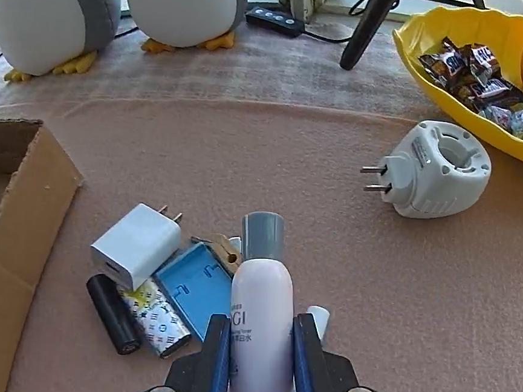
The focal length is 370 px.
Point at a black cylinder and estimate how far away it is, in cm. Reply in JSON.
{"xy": [123, 328], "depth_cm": 19.8}
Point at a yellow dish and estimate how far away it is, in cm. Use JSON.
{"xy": [499, 31], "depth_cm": 28.6}
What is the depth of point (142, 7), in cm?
31.5
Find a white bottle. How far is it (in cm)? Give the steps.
Position in the image: (260, 369)
Opposite edges: (231, 320), (292, 320)
Apparent span = 292 - 231 = 61 px
True span ≈ 1.9 cm
Depth = focal length · true span / apparent span = 370 · 1.9 / 61 = 11.5 cm
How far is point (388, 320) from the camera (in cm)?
20.1
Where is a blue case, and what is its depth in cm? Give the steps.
Position in the image: (196, 282)
Opposite edges: (175, 309), (226, 270)
Apparent span = √((226 - 175)² + (309 - 270)²) = 64 px
True span ≈ 3.8 cm
Depth = focal length · true span / apparent span = 370 · 3.8 / 64 = 22.0 cm
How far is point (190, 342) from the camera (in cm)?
20.4
